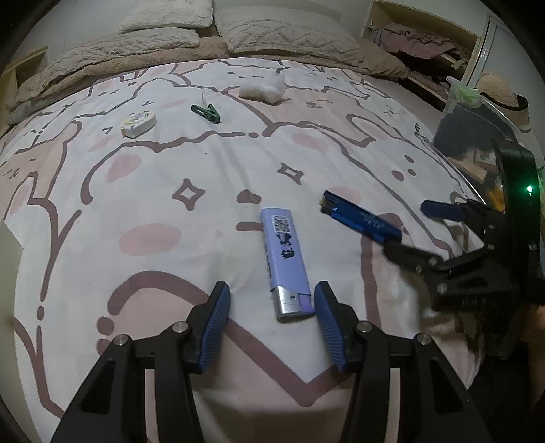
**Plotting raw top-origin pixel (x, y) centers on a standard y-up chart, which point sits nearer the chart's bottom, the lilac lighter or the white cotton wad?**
The white cotton wad.

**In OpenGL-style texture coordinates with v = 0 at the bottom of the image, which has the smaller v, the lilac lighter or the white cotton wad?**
The lilac lighter.

